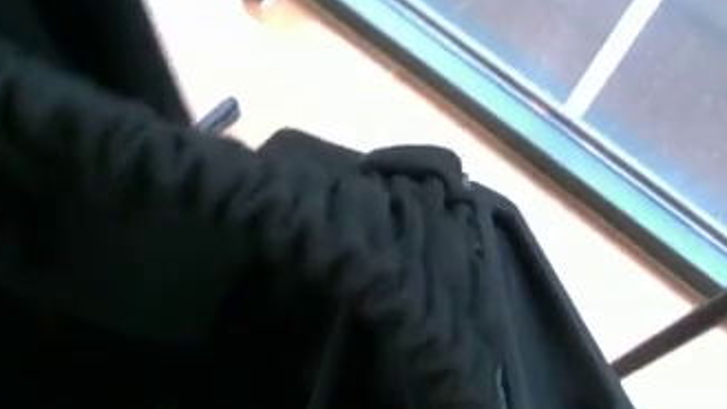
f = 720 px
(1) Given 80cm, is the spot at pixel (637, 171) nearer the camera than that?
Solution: nope
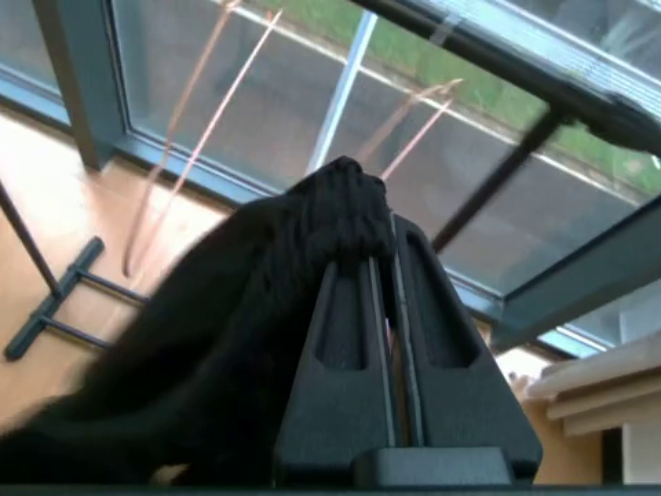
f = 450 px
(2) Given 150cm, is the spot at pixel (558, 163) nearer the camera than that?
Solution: yep
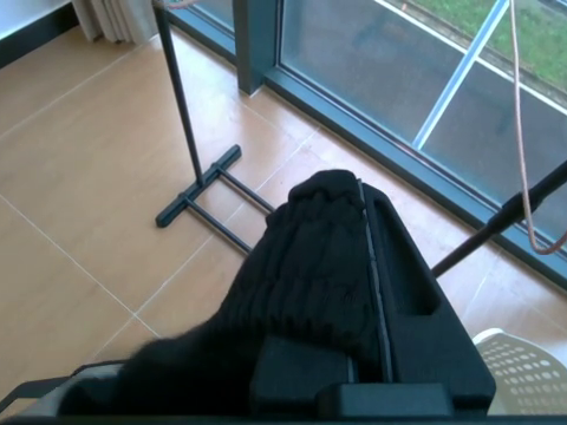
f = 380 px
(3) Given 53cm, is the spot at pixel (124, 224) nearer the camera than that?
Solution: nope
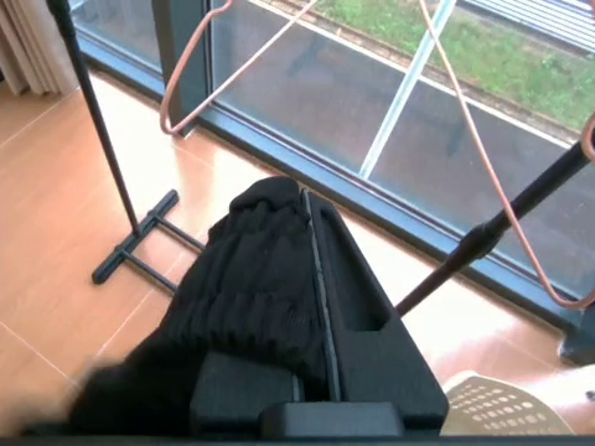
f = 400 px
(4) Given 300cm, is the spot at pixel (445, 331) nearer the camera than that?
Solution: yep
